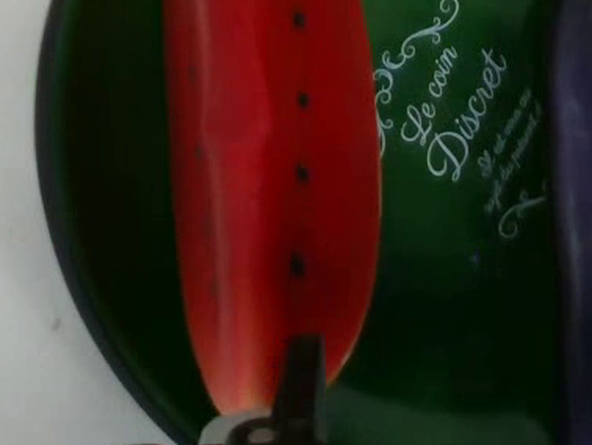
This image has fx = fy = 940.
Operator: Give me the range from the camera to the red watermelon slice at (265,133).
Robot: I'd say 20.2 centimeters.
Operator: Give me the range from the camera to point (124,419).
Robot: I'd say 27.7 centimeters.
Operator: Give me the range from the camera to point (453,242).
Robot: I'd say 26.7 centimeters.
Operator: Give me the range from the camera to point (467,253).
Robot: I'd say 26.7 centimeters.
